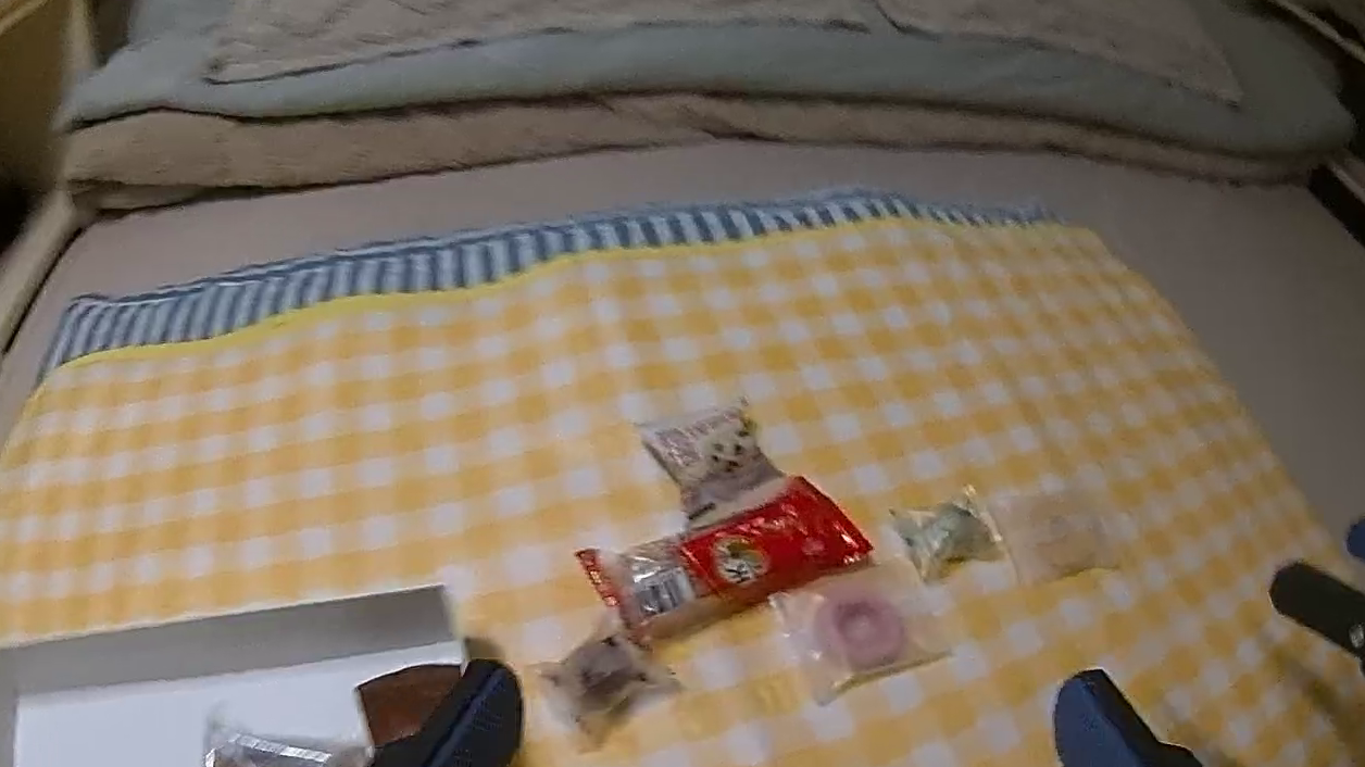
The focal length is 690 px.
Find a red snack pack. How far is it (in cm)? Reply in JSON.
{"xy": [673, 583], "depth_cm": 28.9}
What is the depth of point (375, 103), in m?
0.45
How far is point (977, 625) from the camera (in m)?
0.32
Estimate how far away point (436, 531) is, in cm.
30.4
